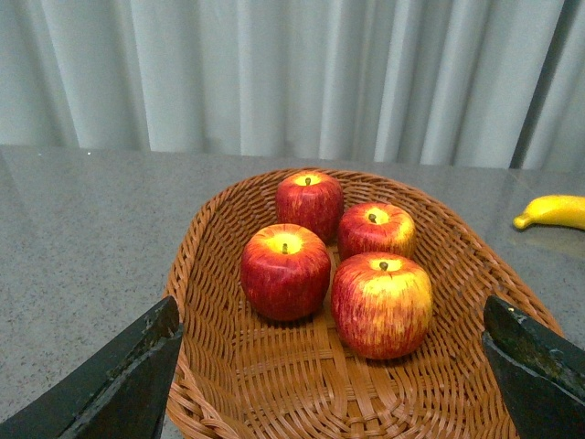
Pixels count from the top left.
**Question:** Does reaching the brown wicker basket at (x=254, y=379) mean moving the hand left or right? Format: JSON
**Answer:** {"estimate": "left"}

**Question:** Does reaching the red apple at (x=370, y=226) mean moving the hand left or right? Format: JSON
**Answer:** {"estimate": "right"}

**Question:** in gripper-cam coordinates, is the brown wicker basket an up move or a down move? Format: JSON
**Answer:** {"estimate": "down"}

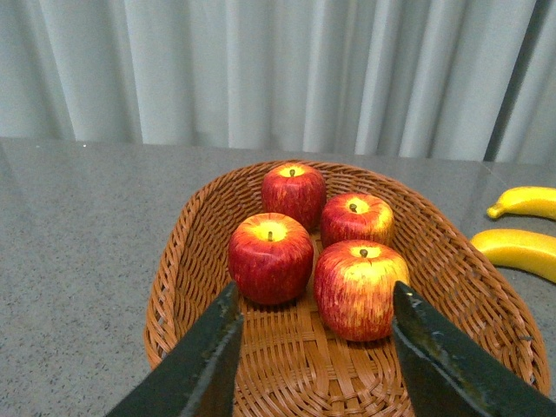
**Question:** Does reaching the red apple at (x=352, y=215) mean moving the hand left or right? Format: JSON
**Answer:** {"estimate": "right"}

**Question:** in gripper-cam coordinates, is the brown wicker basket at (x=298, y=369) an up move or a down move? Format: JSON
**Answer:** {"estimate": "down"}

